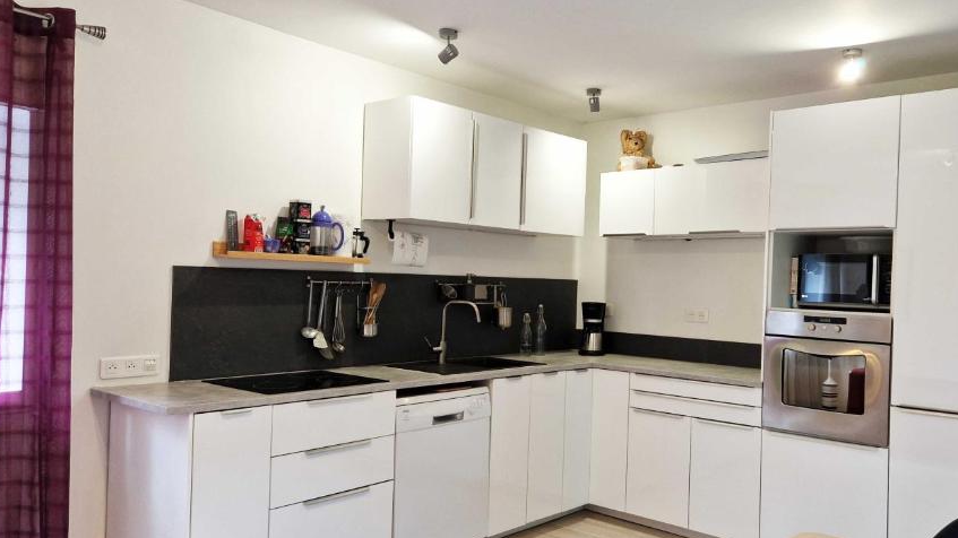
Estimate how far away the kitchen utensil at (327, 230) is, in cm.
351.2
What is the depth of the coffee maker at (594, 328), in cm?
487.5
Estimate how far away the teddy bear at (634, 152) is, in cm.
469.9
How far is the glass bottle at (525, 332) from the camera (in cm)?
478.1
